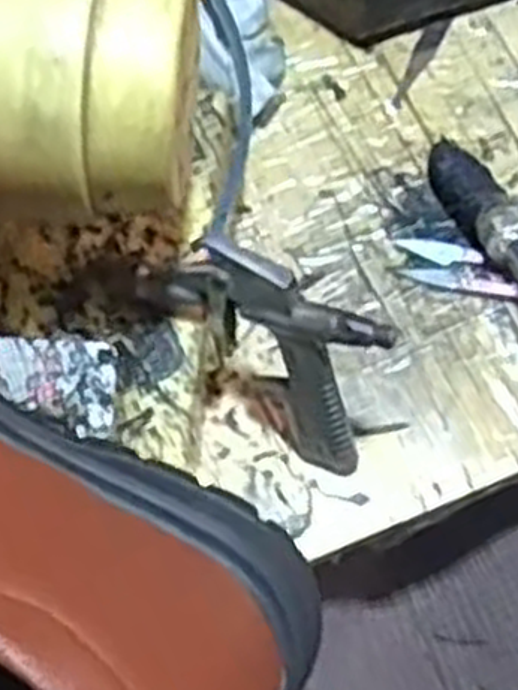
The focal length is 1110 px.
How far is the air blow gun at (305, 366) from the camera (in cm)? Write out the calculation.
Opposite edges: (197, 241), (390, 347)
Physical span ~ 9.5 cm
Span in the image = sqrt((390 - 197)**2 + (347 - 241)**2) = 220 px
Distance from the camera = focal length * physical span / span in the image = 1110 * 9.5 / 220 = 47.9 cm
